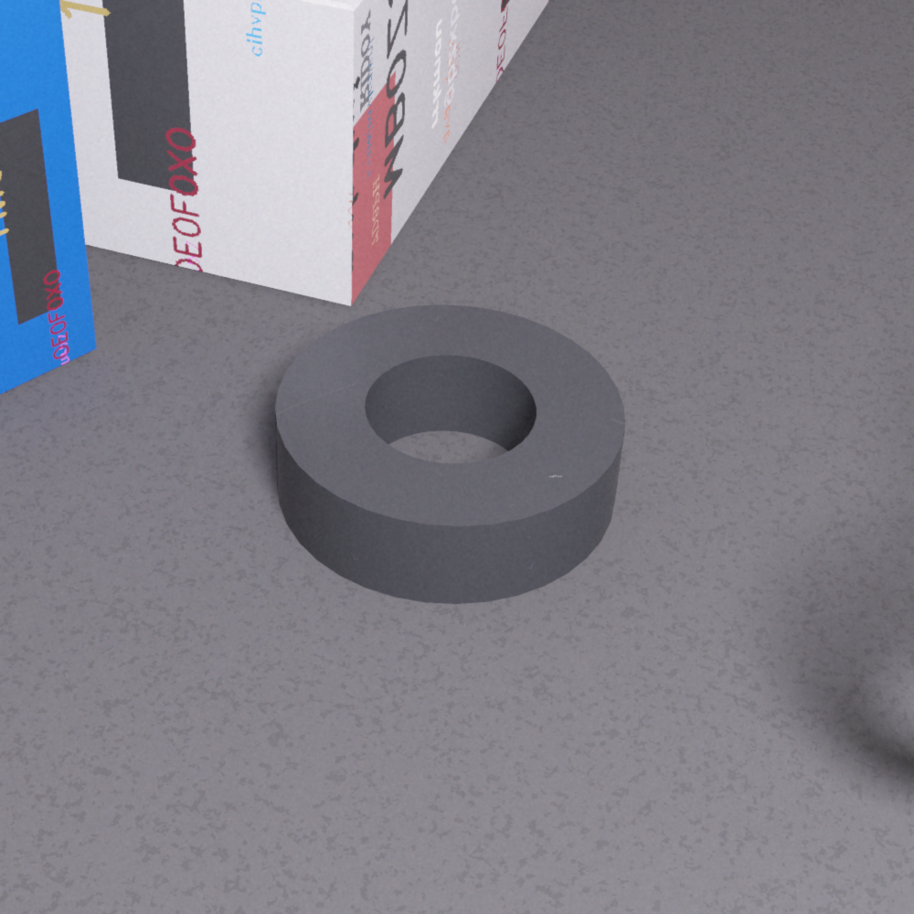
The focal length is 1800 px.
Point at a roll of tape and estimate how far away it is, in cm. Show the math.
Location: (441, 507)
Opposite edges: (276, 454), (621, 454)
Apparent span = 621 − 276 = 345 px
Physical span ≈ 6.3 cm
Distance = focal length × physical span / apparent span = 1800 × 6.3 / 345 = 32.9 cm
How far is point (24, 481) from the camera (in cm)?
34.2
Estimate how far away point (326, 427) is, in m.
0.33
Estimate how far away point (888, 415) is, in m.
0.37
